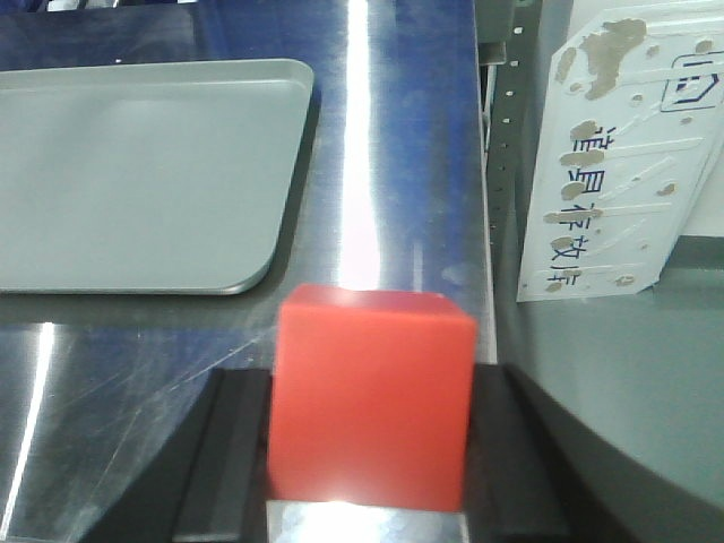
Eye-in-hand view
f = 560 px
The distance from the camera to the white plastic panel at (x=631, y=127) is 884 millimetres.
